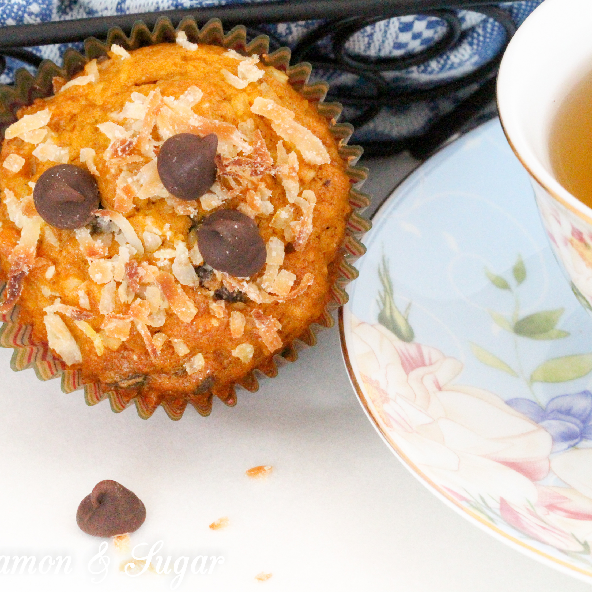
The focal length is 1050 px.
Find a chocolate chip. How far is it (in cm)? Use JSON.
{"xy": [110, 510], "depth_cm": 18.1}
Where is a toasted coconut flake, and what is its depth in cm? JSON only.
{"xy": [21, 261], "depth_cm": 17.7}
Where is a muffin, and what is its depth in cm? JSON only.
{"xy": [170, 221], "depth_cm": 17.7}
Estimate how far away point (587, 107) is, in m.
0.167
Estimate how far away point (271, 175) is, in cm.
17.8
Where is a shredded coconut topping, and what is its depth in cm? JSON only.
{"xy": [292, 130], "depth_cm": 17.9}
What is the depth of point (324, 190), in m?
0.184
